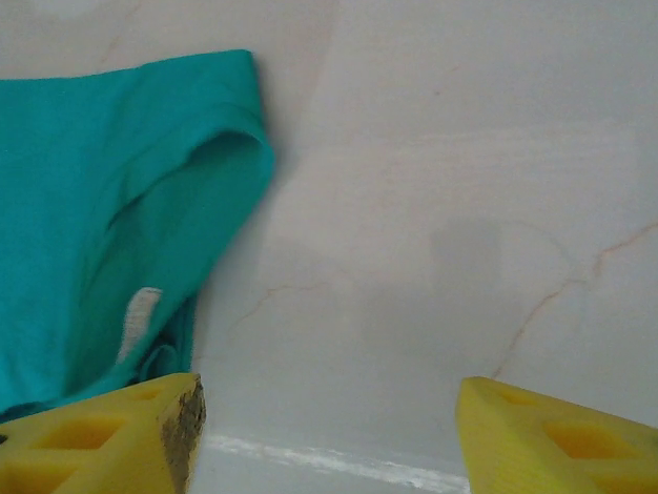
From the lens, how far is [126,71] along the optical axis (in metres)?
0.220

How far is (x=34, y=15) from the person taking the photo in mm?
244

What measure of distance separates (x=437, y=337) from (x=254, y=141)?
0.392 feet

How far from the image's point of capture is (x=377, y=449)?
18.4 cm

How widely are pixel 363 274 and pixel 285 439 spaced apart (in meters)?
0.089

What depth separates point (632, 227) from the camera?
0.155m

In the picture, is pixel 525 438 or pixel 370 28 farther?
pixel 370 28

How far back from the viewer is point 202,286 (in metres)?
0.211

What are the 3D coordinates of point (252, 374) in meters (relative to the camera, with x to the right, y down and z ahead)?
(-0.038, 0.063, 0.202)

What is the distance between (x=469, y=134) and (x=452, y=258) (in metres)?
0.052

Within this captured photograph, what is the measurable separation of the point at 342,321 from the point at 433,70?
0.382 ft

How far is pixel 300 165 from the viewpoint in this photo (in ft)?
0.637

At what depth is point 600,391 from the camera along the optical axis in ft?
0.521

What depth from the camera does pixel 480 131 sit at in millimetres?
171

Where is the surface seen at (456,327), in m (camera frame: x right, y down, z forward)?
(0.054, 0.034, 0.174)

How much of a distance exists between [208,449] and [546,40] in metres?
0.242

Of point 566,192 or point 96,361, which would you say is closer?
point 566,192

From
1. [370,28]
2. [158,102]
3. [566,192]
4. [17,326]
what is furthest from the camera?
[17,326]

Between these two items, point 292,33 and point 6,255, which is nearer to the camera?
point 292,33

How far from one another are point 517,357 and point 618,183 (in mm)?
78

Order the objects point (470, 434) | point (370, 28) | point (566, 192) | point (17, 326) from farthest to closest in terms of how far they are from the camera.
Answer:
point (17, 326) > point (370, 28) > point (566, 192) > point (470, 434)

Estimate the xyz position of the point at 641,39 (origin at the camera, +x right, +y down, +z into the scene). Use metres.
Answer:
(0.116, -0.077, 0.154)

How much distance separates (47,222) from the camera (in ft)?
0.756
